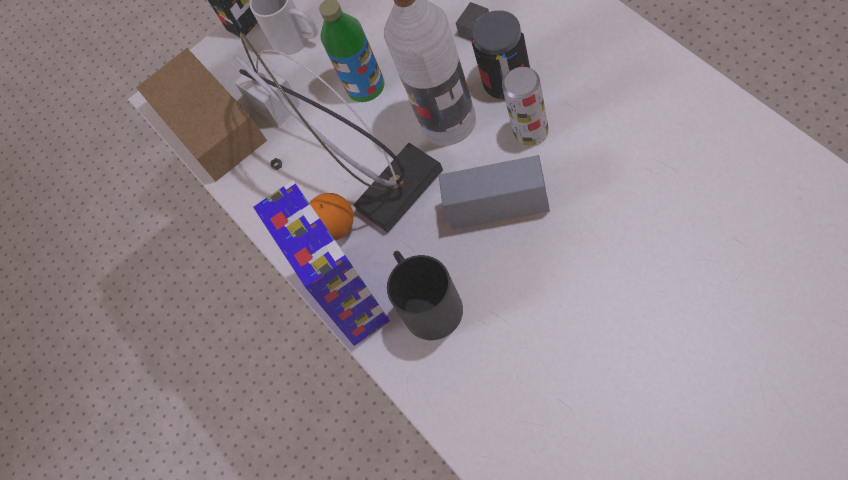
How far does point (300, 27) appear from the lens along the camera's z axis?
1576 millimetres

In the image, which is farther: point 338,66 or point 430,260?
point 338,66

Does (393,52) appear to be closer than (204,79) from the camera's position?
Yes

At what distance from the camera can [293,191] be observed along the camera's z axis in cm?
122.6

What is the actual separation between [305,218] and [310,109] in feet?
1.28

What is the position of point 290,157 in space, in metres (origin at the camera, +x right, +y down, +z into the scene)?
(-0.211, -0.130, 1.517)

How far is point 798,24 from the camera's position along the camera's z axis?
2.40m

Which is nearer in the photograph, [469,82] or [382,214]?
[382,214]

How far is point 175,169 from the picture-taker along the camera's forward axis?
2.61 meters

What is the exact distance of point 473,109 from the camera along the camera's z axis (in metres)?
1.45

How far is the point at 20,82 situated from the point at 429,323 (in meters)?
2.08

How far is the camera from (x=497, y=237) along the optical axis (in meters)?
1.38

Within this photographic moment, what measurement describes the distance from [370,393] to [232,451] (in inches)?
13.73

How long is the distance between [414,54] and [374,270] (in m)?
0.33

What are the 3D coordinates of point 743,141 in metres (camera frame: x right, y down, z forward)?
(0.454, -0.140, 1.365)

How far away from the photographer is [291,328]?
2.33 m

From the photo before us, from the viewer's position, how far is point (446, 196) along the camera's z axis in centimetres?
134.0

